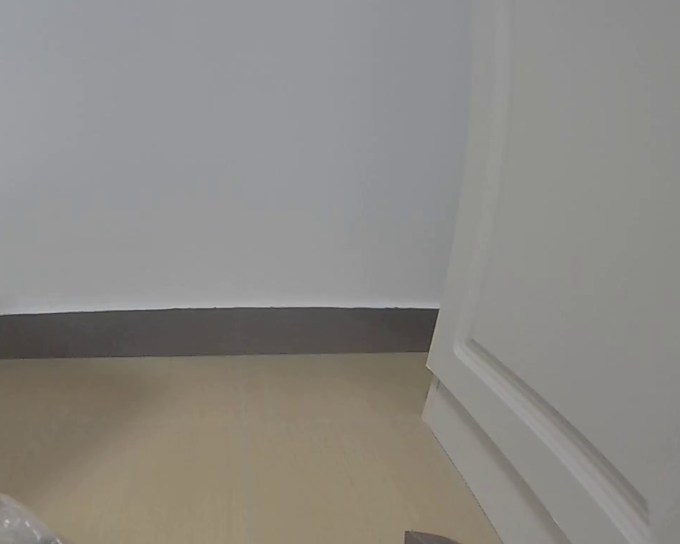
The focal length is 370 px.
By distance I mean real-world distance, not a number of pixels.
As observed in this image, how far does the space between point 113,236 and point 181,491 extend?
422 millimetres

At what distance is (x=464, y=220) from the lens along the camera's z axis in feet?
1.454

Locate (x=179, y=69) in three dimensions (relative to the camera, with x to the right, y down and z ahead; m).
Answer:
(-0.219, -0.319, 0.504)

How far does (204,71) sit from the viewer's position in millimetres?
516

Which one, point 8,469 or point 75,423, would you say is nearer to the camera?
point 8,469

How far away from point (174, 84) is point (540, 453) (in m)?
0.644

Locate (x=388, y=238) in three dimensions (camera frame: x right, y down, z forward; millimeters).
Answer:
(85, -59, 674)

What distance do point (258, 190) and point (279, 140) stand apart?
0.084 metres

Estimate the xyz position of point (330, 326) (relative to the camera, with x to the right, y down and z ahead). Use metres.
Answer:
(-0.017, 0.099, 0.681)

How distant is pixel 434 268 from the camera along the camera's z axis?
717 mm

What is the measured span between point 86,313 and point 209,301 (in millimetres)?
226

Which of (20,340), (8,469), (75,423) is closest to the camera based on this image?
(8,469)

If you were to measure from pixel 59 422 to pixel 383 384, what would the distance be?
0.520m

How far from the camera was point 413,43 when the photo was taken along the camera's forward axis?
0.596 m

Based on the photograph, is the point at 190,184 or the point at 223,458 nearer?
the point at 223,458

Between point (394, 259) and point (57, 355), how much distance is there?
0.655 metres

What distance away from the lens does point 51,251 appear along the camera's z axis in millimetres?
499

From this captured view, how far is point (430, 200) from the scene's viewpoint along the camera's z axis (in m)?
0.679

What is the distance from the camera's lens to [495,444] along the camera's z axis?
0.351m

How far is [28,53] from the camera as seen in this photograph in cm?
41.5

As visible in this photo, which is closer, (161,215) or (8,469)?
(8,469)

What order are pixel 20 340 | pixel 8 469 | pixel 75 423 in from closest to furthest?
pixel 8 469, pixel 75 423, pixel 20 340

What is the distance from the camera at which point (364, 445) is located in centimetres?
45.6
